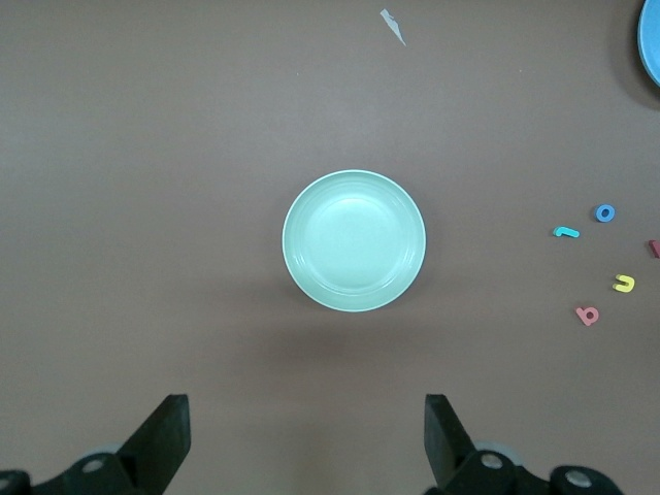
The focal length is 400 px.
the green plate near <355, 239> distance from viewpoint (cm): 57.1
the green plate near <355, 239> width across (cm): 19.9
